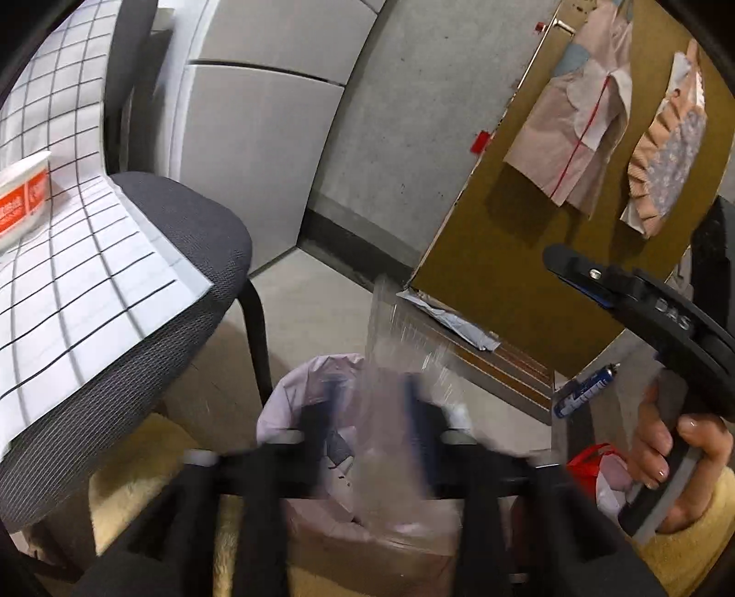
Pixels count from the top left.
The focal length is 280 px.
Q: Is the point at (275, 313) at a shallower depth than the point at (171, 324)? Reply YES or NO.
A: NO.
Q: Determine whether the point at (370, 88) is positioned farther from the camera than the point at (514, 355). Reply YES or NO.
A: NO.
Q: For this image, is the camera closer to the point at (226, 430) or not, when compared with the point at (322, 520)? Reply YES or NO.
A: NO.
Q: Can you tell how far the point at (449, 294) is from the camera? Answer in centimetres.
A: Roughly 88.7 centimetres.
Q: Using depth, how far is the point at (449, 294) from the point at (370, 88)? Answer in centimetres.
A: Around 71.2 centimetres.
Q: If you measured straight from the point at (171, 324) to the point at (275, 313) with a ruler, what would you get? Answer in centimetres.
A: Straight line: 66.0 centimetres.
